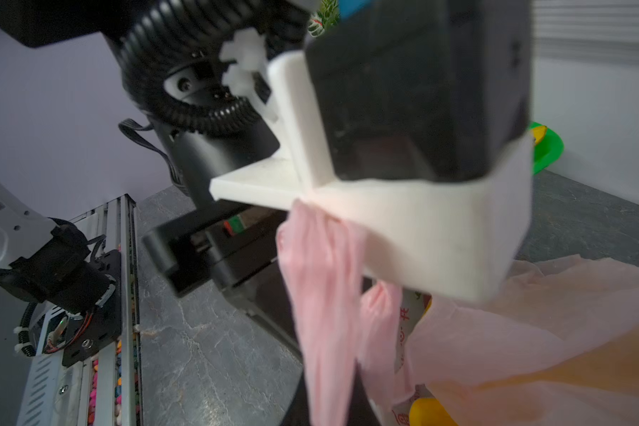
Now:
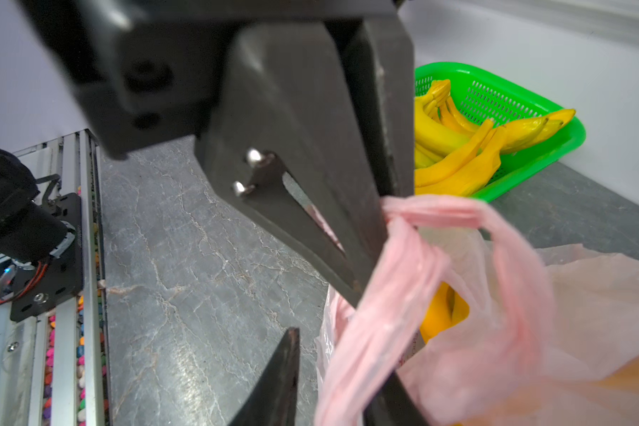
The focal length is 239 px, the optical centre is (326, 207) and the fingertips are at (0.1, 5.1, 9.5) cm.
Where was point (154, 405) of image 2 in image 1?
out of view
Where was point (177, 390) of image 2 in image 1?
[200, 422]
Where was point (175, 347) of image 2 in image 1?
[199, 381]
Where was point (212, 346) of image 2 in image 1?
[231, 378]
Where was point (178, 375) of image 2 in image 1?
[201, 408]
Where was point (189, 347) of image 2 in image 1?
[211, 380]
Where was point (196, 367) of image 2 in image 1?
[217, 399]
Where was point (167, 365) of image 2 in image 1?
[192, 398]
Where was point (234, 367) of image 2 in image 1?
[251, 398]
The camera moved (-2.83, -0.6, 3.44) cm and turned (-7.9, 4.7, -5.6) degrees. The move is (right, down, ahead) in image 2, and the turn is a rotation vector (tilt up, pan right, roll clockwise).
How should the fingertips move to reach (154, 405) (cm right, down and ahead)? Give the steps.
In image 1: out of view, so can't triangulate
Depth ~ 24.2 cm
Right of the camera ~ -17.5 cm
Down from the camera ~ 18.8 cm
Offset = (right, down, depth) - fingertips = (-17.5, 18.8, 24.2) - (0.1, 5.1, 9.5) = (-17.6, 13.7, 14.7) cm
Is that point where the fingertips would close? no
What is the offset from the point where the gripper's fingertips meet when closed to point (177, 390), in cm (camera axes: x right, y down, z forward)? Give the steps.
In image 1: (200, 422)
Lens distortion: small, but non-square pixels can throw off triangulation
Depth ~ 24.9 cm
Right of the camera ~ -15.6 cm
Down from the camera ~ 17.8 cm
Offset = (right, down, depth) - fingertips = (-15.6, 17.8, 24.9) - (0.1, 5.1, 9.5) = (-15.7, 12.7, 15.4) cm
Is that point where the fingertips would close? no
